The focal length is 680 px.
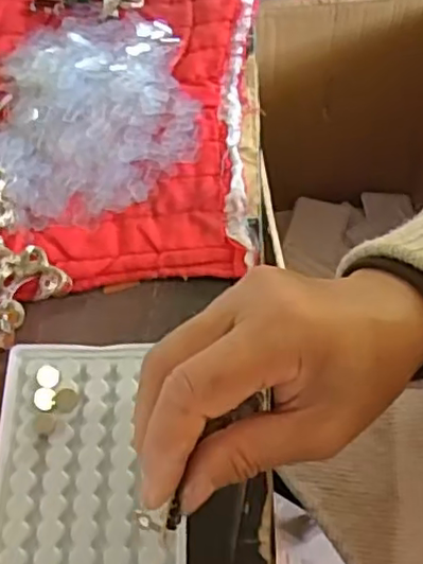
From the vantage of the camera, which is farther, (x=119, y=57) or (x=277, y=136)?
(x=277, y=136)

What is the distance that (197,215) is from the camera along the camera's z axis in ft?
1.40

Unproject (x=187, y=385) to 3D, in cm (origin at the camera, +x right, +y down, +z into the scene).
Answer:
(-0.8, 3.4, 22.6)

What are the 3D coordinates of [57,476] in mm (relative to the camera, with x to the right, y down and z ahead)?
(-75, 95, 335)

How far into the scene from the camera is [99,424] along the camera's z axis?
0.34 m

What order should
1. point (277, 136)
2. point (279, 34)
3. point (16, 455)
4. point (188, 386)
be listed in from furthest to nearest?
point (277, 136), point (279, 34), point (16, 455), point (188, 386)

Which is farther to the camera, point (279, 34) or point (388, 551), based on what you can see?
point (279, 34)

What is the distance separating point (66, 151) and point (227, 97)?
11.8cm

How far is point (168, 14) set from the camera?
1.668 feet

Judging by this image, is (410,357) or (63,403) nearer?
(410,357)

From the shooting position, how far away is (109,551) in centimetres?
31.9

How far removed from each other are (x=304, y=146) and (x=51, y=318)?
2.328 ft

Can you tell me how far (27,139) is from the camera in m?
0.45

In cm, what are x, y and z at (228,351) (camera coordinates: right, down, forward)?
(0.6, 2.3, 22.8)

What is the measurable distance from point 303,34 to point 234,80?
436 mm

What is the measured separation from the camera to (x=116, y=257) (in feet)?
1.35

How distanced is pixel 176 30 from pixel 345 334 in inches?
13.22

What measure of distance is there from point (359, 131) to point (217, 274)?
665 millimetres

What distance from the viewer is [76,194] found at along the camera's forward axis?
0.43 meters

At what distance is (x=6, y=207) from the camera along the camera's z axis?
420 mm

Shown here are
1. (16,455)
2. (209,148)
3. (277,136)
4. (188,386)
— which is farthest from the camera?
(277,136)

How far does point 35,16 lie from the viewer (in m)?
0.51

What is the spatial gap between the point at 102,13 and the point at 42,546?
1.216 feet
